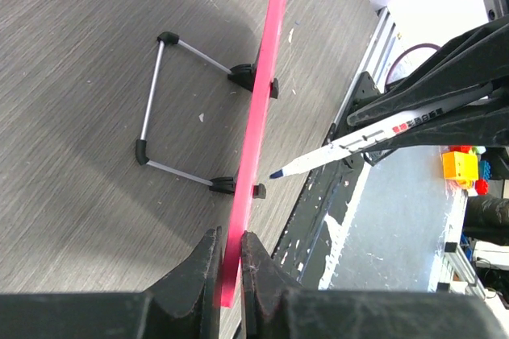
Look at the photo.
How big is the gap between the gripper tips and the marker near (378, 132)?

about 0.095m

